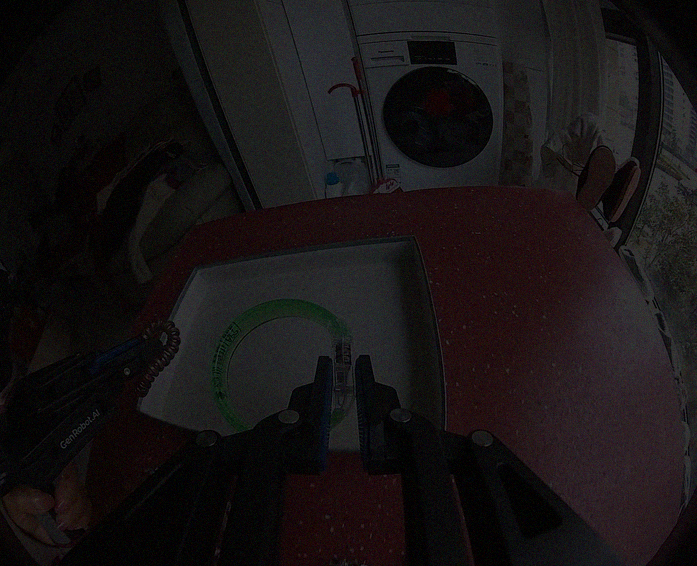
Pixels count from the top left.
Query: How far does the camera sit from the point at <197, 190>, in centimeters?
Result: The camera is separated from the point at <197, 190> by 85.3 cm.
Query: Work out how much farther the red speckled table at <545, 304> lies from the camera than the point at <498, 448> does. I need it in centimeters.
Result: Relative to the point at <498, 448>, the red speckled table at <545, 304> is further back by 17.0 cm.
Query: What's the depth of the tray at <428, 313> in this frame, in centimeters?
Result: From the lens, the tray at <428, 313> is about 22.1 cm away.
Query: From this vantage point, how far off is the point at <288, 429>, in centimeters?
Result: The point at <288, 429> lies at roughly 6.9 cm from the camera.
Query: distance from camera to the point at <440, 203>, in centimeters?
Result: The image puts the point at <440, 203> at a depth of 36.5 cm.
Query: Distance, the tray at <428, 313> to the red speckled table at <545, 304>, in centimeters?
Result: The real-world distance between the tray at <428, 313> and the red speckled table at <545, 304> is approximately 14.2 cm.
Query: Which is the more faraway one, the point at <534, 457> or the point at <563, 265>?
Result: Of the two, the point at <534, 457> and the point at <563, 265>, the farther is the point at <563, 265>.
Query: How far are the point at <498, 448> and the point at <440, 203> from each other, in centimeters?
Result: Going straight from the point at <498, 448> to the point at <440, 203> covers 37.4 cm.
